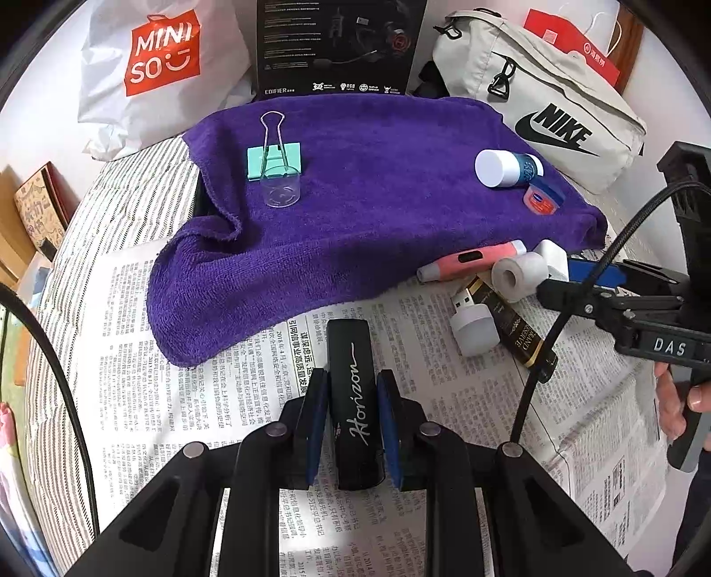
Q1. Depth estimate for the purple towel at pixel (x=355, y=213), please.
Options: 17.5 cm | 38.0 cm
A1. 17.5 cm

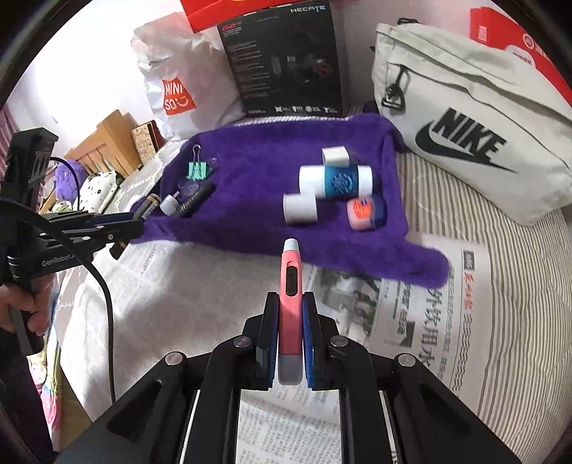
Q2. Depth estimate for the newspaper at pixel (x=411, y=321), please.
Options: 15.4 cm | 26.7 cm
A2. 15.4 cm

